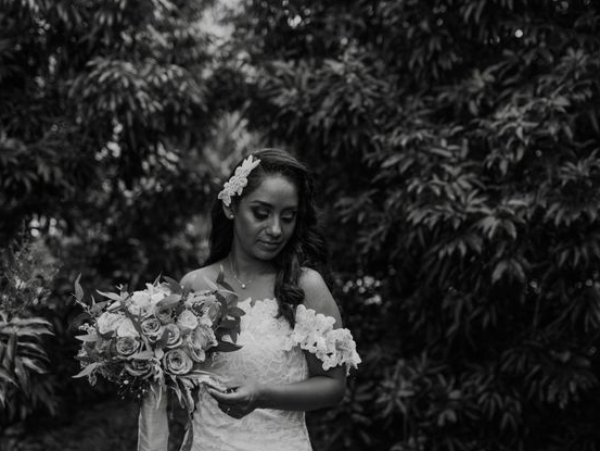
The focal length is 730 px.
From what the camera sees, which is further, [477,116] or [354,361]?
[477,116]

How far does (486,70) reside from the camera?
4.36 m

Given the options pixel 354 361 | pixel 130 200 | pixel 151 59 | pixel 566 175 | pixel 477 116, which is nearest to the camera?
pixel 354 361

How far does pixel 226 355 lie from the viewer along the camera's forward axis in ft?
8.30

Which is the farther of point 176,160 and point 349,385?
point 176,160

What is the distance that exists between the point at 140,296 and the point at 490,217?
87.3 inches

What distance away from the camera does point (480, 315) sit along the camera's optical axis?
4.51 meters

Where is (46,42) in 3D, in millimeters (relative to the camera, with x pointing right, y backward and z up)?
(-1820, -5226, 1307)

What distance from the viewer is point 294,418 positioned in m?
2.58

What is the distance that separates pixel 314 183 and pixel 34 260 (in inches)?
74.5

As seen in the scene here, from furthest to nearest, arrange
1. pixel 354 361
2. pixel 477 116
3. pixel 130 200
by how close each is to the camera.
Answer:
pixel 130 200 → pixel 477 116 → pixel 354 361

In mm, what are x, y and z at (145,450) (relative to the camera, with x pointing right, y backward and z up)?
(-508, -2385, -741)

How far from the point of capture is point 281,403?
2.33 m

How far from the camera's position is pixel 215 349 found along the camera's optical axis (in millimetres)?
2320

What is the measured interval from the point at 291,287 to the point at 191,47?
3.72 metres

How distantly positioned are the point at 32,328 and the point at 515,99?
2854mm

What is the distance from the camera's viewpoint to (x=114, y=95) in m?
4.81

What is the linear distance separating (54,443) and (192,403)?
3.90 meters

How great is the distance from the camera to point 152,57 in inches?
213

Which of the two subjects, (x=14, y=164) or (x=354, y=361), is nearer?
(x=354, y=361)

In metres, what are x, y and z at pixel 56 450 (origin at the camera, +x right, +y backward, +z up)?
(-1.85, -5.50, -1.71)

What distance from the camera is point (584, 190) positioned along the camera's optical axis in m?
3.85

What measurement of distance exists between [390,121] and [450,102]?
1.30 ft
